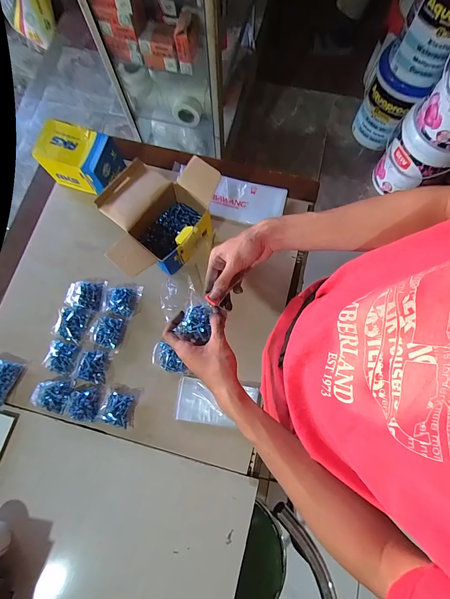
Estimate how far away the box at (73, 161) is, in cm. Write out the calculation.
Edge pixels: (36, 138), (124, 168)
Real span: about 20.7 cm
Span in pixels = sqrt((124 - 36)^2 + (168 - 138)^2) = 93 px
Focal length: about 300 px
Distance from the camera = focal length * real span / span in pixels = 300 * 20.7 / 93 = 66.8 cm
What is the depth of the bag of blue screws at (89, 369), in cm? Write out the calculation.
Edge pixels: (96, 349), (88, 382)
Real span: about 6.8 cm
Span in pixels = sqrt((96 - 88)^2 + (382 - 349)^2) = 34 px
Distance from the camera = focal length * real span / span in pixels = 300 * 6.8 / 34 = 60.0 cm
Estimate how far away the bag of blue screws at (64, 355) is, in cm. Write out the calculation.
Edge pixels: (69, 342), (57, 374)
Real span: about 6.9 cm
Span in pixels = sqrt((69 - 57)^2 + (374 - 342)^2) = 34 px
Distance from the camera = focal length * real span / span in pixels = 300 * 6.9 / 34 = 60.9 cm
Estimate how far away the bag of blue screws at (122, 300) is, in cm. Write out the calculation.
Edge pixels: (105, 296), (141, 296)
Real span: about 7.8 cm
Span in pixels = 141 - 105 = 36 px
Distance from the camera = focal length * real span / span in pixels = 300 * 7.8 / 36 = 65.0 cm
